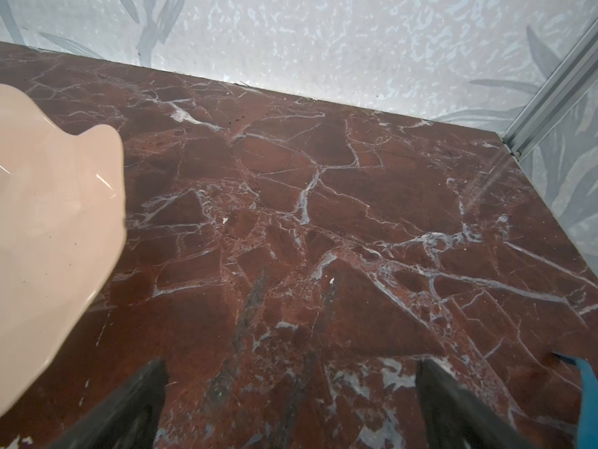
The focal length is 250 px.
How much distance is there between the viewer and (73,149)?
0.17 meters

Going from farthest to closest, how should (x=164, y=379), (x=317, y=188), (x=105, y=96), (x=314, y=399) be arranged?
(x=105, y=96) > (x=317, y=188) > (x=314, y=399) > (x=164, y=379)

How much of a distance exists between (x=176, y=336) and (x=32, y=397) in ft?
0.24

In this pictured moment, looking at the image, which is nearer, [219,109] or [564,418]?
[564,418]

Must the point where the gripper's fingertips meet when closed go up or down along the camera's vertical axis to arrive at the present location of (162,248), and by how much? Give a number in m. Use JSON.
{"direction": "up", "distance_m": 0.034}

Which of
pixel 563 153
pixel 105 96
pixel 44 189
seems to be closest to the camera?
pixel 44 189

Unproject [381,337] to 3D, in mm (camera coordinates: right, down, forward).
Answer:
(57, 74, 178)

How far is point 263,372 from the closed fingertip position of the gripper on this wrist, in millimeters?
70

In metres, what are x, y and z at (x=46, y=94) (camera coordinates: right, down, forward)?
(-0.303, -0.146, 0.289)

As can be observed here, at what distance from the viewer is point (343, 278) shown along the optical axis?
0.662 feet

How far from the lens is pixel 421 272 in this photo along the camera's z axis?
0.712 ft

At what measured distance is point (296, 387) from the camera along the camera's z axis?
0.15 metres

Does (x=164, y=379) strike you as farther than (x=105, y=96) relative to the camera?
No

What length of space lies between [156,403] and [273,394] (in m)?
0.08

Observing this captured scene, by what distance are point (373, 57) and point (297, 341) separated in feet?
1.24

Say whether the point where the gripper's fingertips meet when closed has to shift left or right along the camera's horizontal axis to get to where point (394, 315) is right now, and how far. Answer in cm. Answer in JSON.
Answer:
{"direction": "right", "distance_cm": 7.6}

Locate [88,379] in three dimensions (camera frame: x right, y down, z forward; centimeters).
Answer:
(-11.8, 8.1, 13.5)

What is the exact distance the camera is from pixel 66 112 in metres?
0.28

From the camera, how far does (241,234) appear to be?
21.1cm

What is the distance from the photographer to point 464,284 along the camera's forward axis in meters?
0.22

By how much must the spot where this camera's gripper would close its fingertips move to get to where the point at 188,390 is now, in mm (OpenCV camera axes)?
(-58, 38, 47)

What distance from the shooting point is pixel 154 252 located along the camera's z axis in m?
0.19

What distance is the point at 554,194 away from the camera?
37.3cm

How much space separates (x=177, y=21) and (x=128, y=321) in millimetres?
391

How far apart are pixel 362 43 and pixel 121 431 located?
437 mm

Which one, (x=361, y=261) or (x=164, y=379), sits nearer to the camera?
(x=164, y=379)

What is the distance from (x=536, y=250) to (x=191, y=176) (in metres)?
0.34
